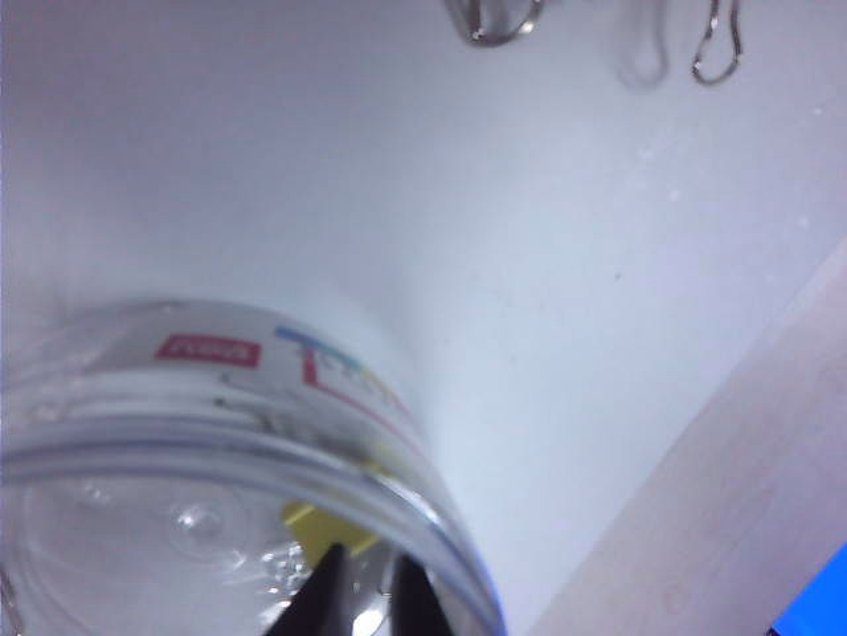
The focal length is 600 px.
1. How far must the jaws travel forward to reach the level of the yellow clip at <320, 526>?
About 0.030 meters.
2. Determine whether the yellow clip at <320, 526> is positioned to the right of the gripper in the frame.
No.
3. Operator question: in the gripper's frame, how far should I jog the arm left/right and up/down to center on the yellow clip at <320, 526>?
Left 0.016 meters and down 0.026 meters.
